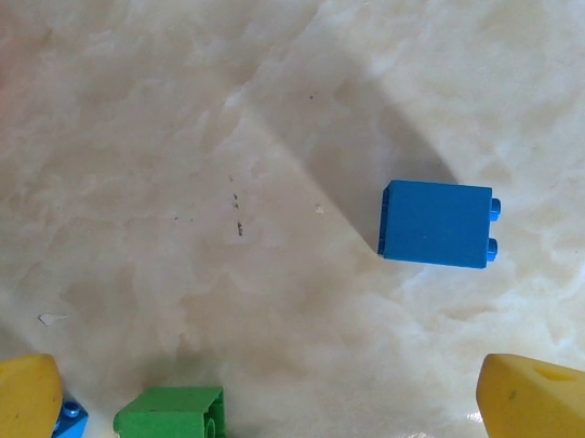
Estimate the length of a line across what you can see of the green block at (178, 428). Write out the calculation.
True size: about 5.2 cm
Edge pixels: (114, 428), (225, 428)
Size in pixels = 225 - 114 = 111 px
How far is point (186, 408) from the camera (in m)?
0.182
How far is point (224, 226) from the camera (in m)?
0.212
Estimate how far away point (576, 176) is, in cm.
18.6
